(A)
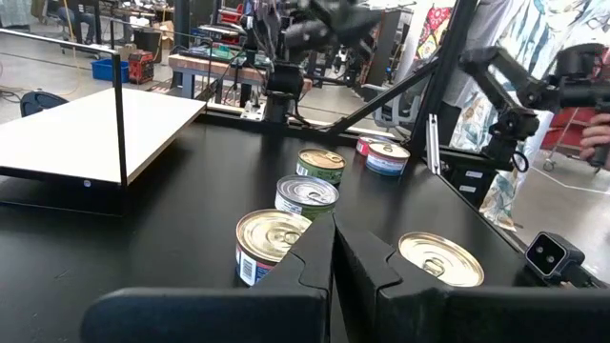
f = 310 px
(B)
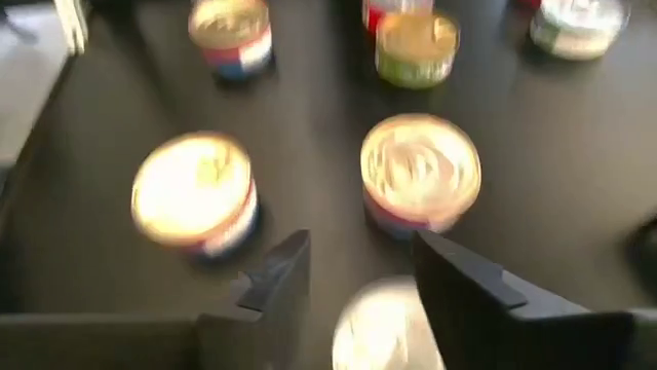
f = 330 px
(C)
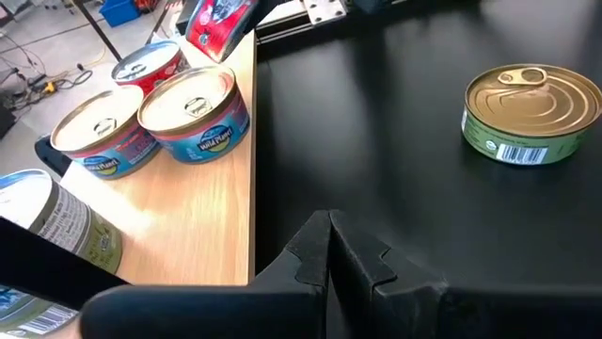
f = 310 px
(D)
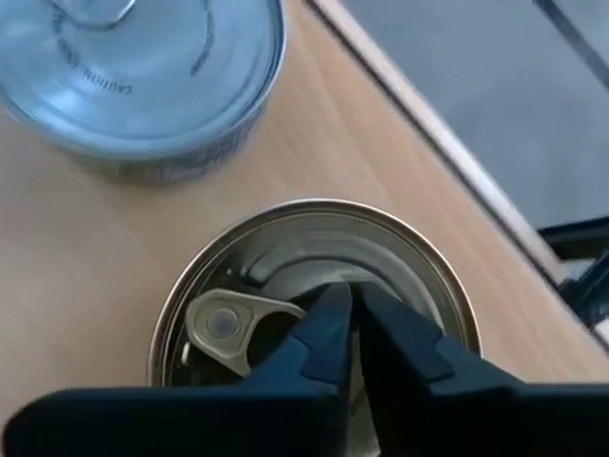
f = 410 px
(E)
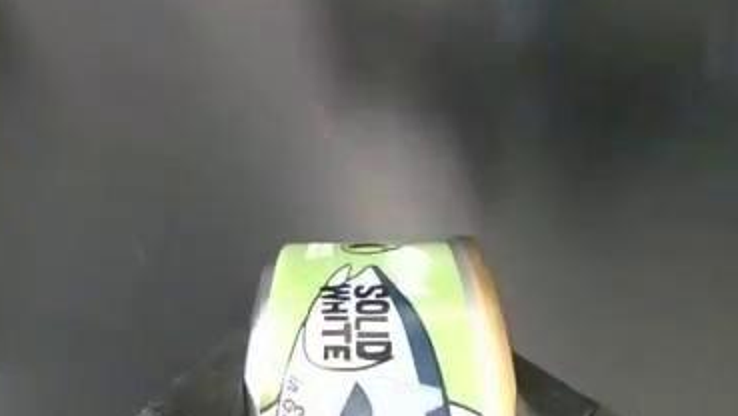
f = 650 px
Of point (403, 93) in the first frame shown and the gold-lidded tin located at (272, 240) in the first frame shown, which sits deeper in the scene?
Point (403, 93) in the first frame shown.

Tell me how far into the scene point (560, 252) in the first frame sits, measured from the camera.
36.9 centimeters.

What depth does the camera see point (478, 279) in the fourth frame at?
15.3 centimeters.

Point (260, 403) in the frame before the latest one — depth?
3.4 centimeters.

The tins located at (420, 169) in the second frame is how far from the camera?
24.1 centimeters.

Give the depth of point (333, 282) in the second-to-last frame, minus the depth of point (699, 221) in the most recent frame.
-7.3 centimeters.

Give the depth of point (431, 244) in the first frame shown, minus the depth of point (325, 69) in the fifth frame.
12.6 centimeters.

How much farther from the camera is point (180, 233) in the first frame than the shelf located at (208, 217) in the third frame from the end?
13.0 centimeters.

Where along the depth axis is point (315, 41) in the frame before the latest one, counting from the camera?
15.1 centimeters.

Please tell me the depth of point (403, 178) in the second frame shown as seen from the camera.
23.9 centimeters.

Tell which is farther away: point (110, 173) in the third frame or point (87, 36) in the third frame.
Point (87, 36) in the third frame.

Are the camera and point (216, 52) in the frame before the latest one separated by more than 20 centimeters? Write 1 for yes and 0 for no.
0

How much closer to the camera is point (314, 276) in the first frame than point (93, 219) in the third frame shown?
13.1 centimeters.

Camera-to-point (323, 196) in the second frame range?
28.5 centimeters.

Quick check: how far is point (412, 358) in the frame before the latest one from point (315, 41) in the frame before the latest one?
12.5 centimeters.

